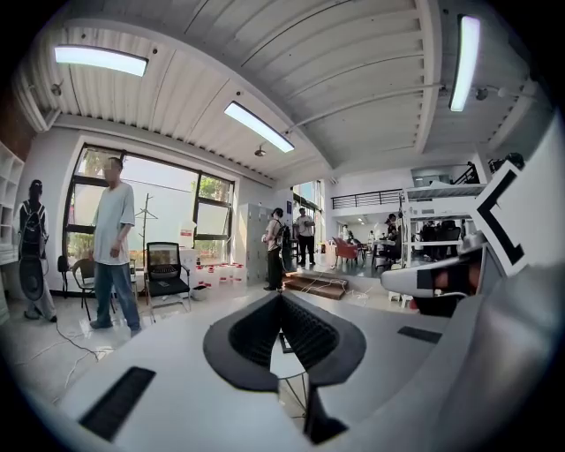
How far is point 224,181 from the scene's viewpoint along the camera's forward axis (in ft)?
10.576

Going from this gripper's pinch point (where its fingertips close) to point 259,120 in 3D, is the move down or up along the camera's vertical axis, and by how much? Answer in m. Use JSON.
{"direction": "up", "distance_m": 1.394}

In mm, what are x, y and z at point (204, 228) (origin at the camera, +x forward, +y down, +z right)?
(2796, -8, -1673)

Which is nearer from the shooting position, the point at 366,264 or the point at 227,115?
the point at 227,115

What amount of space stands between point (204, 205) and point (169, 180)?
3.026 feet

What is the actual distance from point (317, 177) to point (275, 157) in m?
1.145

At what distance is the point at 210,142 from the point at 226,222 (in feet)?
6.137

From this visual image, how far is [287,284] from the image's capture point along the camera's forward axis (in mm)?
2769

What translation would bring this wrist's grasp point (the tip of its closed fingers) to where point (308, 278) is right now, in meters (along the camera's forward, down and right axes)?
(2.721, 1.068, 0.671)

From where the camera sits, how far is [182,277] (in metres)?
1.817

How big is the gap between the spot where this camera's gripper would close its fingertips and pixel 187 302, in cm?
241.2

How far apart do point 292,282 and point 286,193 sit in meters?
3.127

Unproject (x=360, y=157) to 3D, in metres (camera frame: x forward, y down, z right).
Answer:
(2.454, -1.568, 1.816)

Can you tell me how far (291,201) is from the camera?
501.3 centimetres

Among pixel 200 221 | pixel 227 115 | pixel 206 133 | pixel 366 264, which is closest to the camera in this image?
pixel 227 115

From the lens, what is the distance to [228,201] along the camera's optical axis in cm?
330.1

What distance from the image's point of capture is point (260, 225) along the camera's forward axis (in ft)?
9.972

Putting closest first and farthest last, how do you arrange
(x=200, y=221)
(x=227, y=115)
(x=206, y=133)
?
(x=227, y=115)
(x=206, y=133)
(x=200, y=221)

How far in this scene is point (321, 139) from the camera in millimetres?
2120

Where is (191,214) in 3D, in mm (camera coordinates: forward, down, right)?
(2573, -294, -1879)

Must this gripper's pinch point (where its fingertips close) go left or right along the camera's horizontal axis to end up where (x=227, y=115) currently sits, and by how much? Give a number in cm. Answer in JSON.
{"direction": "left", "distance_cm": 77.5}

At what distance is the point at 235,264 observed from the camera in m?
2.797

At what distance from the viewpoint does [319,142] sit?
2232 mm

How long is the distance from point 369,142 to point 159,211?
14.023ft

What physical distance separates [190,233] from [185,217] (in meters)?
0.666

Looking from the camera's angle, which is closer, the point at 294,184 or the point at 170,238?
the point at 170,238

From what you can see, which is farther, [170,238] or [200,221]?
[200,221]
